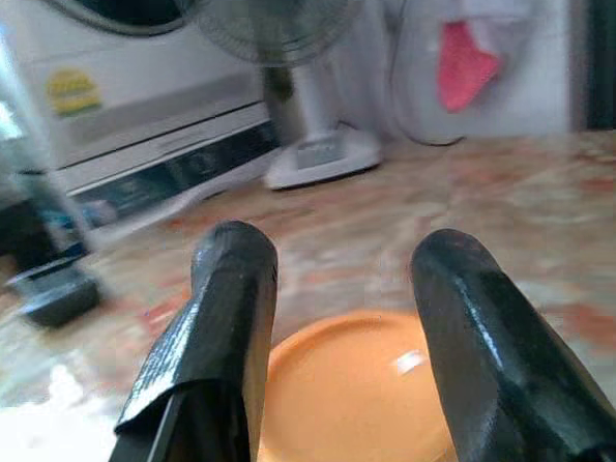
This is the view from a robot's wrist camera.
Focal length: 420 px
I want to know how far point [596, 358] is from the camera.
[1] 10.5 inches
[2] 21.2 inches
[1] 10.5 inches

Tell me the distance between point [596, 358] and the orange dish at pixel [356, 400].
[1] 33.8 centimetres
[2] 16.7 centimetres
[2] 16.7 centimetres

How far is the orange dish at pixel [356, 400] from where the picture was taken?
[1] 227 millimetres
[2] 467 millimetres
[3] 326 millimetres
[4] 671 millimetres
[1] 227 millimetres

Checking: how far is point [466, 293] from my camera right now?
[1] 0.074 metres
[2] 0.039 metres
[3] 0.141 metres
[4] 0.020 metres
[1] 0.074 metres

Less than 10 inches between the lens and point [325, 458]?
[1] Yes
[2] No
[1] Yes

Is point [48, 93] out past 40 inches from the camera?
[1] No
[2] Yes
[1] No

